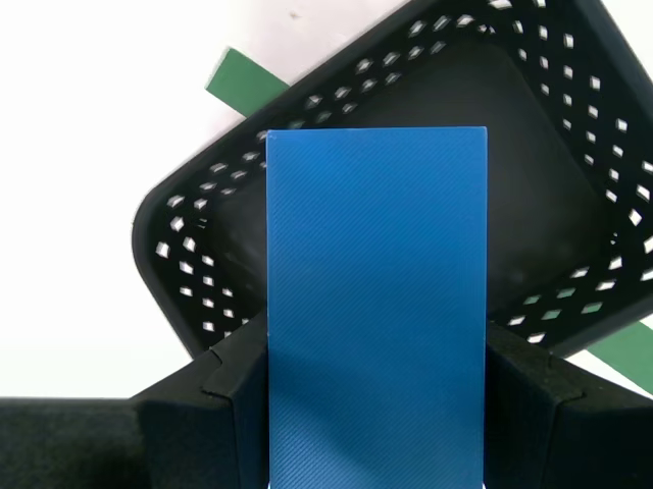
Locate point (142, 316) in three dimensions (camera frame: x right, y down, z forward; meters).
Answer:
(-0.104, 0.038, 0.214)

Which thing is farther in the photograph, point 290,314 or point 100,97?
point 100,97

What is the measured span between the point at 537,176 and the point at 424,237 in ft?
0.445

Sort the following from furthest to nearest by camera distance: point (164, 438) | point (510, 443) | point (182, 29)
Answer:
point (182, 29) > point (510, 443) > point (164, 438)

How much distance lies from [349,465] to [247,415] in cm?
2.4

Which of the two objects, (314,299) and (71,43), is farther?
(71,43)

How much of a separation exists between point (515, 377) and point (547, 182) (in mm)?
140

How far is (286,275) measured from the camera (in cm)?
7.4

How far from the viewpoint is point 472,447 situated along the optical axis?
7.4 cm

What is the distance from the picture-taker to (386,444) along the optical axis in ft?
0.243

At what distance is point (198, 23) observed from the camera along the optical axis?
19.1 cm

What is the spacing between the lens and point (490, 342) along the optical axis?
0.078 metres

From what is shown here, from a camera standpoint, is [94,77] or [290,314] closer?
[290,314]

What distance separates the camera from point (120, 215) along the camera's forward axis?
20.8 centimetres

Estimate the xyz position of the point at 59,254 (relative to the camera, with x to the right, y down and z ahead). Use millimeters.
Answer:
(-149, 4, 213)

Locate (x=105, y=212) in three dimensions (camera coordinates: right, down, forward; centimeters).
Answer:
(-12.1, -1.8, 20.8)

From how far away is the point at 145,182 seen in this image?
204 mm

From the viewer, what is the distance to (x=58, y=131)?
0.206 meters

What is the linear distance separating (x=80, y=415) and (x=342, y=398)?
0.159 ft

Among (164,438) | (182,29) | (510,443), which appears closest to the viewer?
(164,438)

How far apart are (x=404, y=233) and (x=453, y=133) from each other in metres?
0.020

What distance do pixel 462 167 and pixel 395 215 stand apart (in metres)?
0.015

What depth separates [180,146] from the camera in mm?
199
